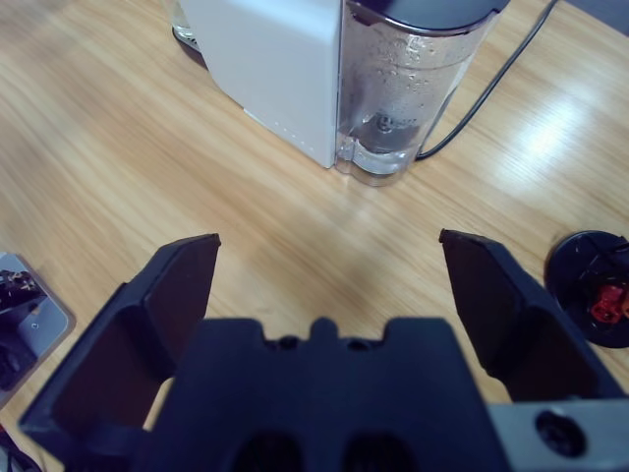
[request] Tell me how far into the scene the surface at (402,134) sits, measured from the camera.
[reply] approx. 8.9 inches
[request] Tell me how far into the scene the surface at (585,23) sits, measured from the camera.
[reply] approx. 14.5 inches
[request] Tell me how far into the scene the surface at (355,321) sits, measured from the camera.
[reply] approx. 10.4 inches
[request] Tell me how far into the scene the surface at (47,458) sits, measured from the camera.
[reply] approx. 9.1 inches
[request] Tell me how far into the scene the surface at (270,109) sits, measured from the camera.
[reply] approx. 11.3 inches
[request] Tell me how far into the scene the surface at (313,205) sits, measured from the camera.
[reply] approx. 11.7 inches
